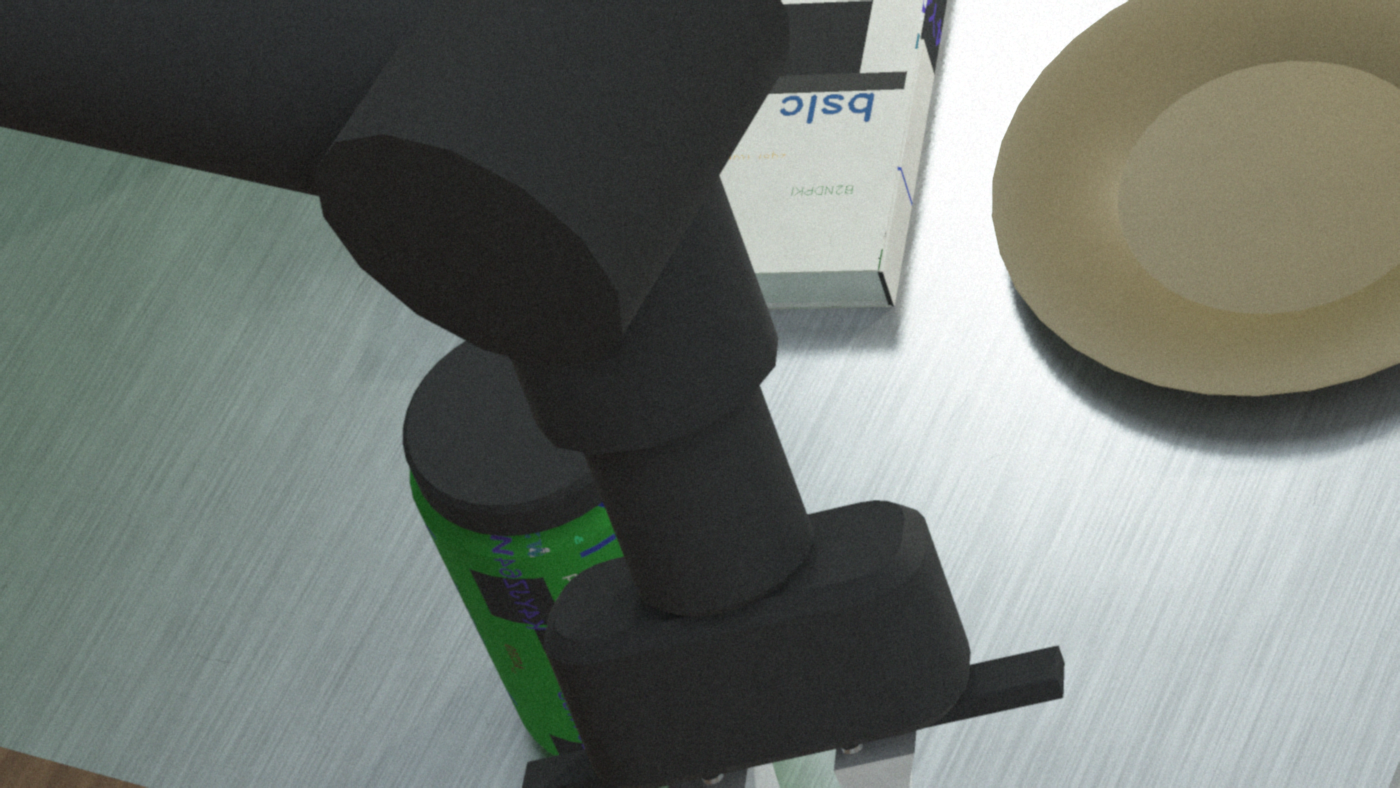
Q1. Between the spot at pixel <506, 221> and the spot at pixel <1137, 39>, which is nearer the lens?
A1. the spot at pixel <506, 221>

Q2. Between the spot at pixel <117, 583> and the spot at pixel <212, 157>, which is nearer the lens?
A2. the spot at pixel <212, 157>

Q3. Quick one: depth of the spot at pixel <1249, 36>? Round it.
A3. 5 feet

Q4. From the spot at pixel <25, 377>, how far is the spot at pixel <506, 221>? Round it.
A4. 2 feet

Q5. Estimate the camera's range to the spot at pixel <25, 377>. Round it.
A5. 5 feet

